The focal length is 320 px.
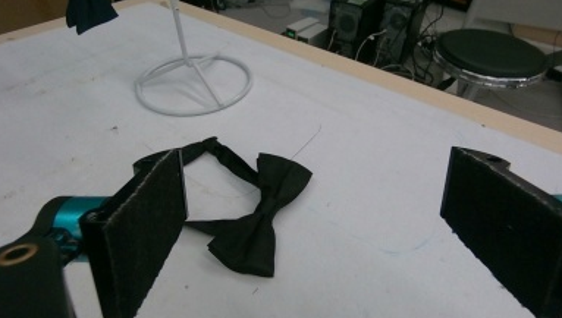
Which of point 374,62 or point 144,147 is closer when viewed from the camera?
point 144,147

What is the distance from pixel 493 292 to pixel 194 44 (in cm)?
44.6

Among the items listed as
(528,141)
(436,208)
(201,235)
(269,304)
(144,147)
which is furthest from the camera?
(528,141)

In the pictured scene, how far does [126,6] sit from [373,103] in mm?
525

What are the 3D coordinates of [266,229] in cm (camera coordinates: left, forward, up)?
(1.0, 22.5, -4.9)

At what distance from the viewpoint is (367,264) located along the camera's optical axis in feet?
0.73

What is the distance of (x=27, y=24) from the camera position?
5.026ft

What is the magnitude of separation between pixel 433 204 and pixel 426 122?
11.2 centimetres

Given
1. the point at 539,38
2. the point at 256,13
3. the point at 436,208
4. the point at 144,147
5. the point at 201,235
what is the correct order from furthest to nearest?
the point at 256,13 > the point at 539,38 > the point at 144,147 > the point at 436,208 > the point at 201,235

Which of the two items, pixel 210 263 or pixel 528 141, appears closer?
pixel 210 263

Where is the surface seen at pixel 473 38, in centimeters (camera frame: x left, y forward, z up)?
(-61.7, 100.9, 38.7)

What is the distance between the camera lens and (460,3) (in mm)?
2267

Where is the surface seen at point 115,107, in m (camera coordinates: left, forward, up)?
(0.182, 0.347, 0.056)

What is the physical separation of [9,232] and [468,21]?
1.83 meters

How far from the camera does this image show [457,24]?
6.993 ft

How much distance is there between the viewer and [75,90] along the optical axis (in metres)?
0.37

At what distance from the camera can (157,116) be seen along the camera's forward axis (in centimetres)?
33.7

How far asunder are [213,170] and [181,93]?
5.37 inches

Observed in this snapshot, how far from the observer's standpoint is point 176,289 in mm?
207

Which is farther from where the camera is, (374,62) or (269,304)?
(374,62)

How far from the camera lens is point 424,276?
8.49 inches

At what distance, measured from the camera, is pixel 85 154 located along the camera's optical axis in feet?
0.96

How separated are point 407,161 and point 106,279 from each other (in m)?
0.28
